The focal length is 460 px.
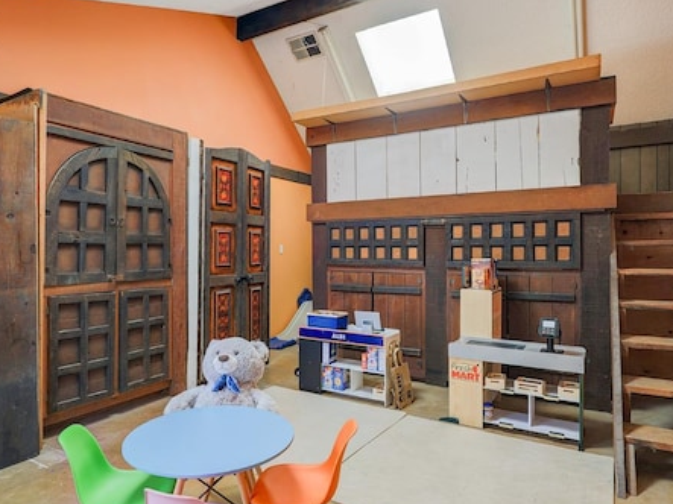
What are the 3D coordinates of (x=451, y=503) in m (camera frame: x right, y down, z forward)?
(0.60, 1.34, 2.50)

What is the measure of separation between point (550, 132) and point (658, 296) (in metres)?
1.74

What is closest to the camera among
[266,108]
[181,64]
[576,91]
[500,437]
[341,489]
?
[341,489]

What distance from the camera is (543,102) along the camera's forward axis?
14.4ft

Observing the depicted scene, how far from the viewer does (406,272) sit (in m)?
4.91

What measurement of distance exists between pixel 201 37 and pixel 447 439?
5.08 m

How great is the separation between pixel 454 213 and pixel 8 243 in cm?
376

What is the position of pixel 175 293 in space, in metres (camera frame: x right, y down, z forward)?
(-1.53, 0.40, 4.27)

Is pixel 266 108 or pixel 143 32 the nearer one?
pixel 143 32

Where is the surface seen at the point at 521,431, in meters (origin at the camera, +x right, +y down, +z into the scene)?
(1.35, 1.33, 3.54)

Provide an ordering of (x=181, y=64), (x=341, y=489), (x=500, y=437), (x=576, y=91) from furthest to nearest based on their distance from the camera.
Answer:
(x=181, y=64) → (x=576, y=91) → (x=500, y=437) → (x=341, y=489)

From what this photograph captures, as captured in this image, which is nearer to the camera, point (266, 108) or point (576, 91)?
point (576, 91)

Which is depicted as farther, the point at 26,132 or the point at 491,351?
the point at 491,351

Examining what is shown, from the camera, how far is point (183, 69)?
5218 mm

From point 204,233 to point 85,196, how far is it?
1.35m

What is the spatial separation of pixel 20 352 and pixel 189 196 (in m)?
2.10

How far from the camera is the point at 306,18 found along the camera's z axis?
18.7 feet

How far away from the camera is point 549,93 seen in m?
4.35

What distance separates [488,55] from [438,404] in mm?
3968

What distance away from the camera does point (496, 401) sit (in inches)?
168

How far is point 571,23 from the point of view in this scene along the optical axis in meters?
5.03

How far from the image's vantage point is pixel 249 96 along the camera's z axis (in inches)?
252

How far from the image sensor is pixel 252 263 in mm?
5421
